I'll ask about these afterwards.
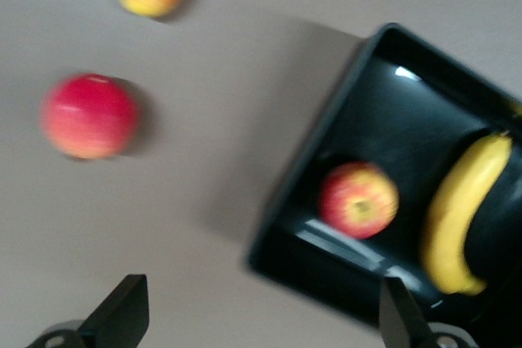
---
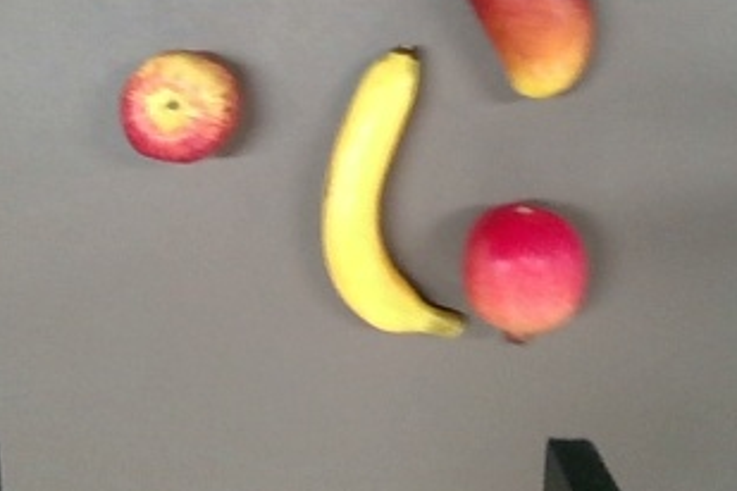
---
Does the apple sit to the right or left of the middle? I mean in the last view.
left

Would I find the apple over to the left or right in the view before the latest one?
right

